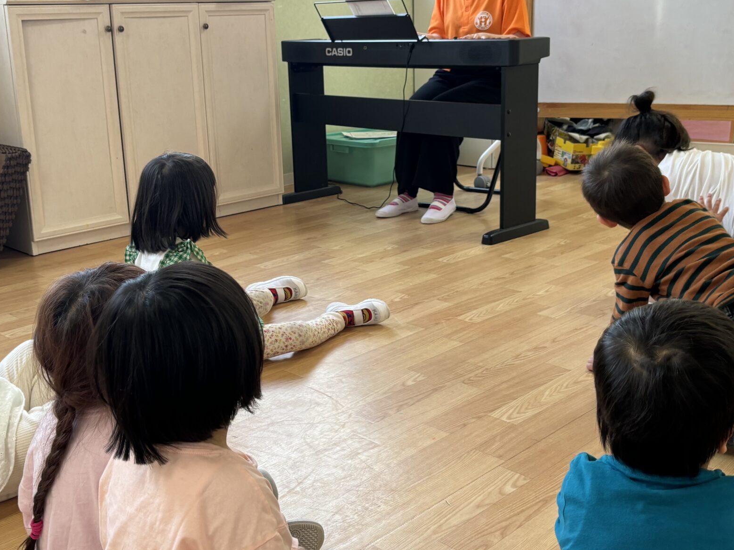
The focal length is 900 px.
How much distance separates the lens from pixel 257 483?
2.91 ft

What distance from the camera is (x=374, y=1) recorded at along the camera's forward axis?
3.61 meters

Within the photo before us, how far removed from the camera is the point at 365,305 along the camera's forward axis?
2.58 m

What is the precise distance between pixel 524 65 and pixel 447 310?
1.18 m

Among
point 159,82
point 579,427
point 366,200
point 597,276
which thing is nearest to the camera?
point 579,427

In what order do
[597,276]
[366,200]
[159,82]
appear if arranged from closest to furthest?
[597,276] → [159,82] → [366,200]

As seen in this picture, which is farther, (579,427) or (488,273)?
(488,273)

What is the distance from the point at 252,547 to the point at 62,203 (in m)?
2.83

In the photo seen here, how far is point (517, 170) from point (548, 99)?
2.88ft

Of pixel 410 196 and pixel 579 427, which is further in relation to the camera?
pixel 410 196

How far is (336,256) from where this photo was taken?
329cm

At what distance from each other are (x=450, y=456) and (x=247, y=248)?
1.77 meters

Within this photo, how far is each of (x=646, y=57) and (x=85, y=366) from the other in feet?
11.1

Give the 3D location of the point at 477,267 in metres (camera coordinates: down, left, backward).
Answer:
(-0.03, -0.38, -3.13)

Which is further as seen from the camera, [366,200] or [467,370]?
[366,200]

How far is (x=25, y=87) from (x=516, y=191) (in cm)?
188

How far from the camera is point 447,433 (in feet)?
6.32

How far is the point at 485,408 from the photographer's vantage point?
2.04m

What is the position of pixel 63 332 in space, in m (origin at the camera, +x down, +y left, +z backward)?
(0.07, 0.38, -1.14)

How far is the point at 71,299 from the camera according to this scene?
1136 mm

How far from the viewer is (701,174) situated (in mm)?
2498

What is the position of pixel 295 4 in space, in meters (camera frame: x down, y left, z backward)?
(-1.38, 0.37, -4.54)

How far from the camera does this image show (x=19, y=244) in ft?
11.5
